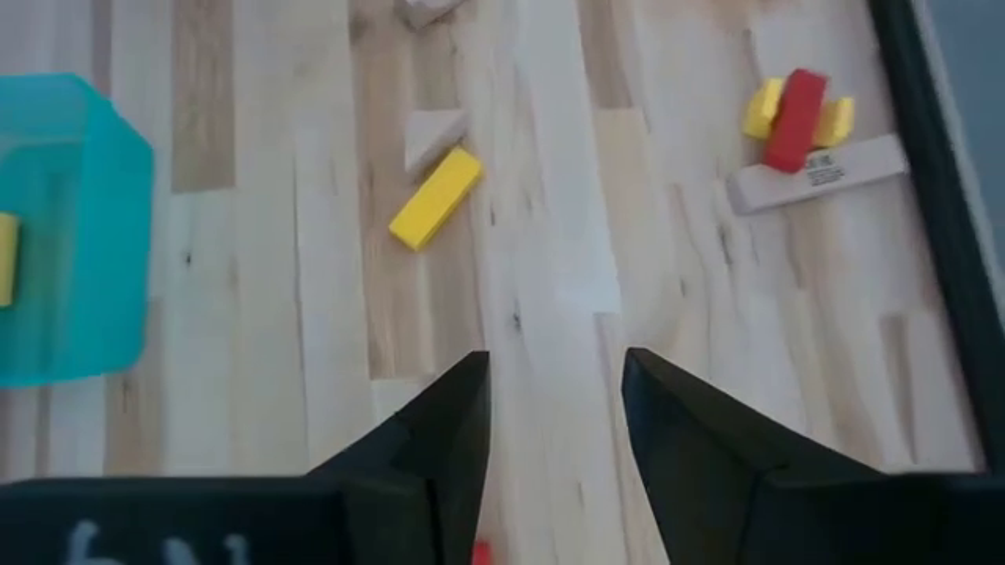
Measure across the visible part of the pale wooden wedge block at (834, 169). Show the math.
Physical size: about 12.8 cm
Edge pixels: (729, 194), (903, 154)
Size in the image = sqrt((903 - 729)^2 + (194 - 154)^2) = 179 px
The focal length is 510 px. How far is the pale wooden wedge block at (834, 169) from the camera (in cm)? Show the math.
Depth = focal length * physical size / size in the image = 510 * 12.8 / 179 = 36.5 cm
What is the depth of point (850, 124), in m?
0.351
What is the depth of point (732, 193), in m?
0.367
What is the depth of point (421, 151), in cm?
34.2
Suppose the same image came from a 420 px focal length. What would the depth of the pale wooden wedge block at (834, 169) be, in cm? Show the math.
Depth = focal length * physical size / size in the image = 420 * 12.8 / 179 = 30.0 cm
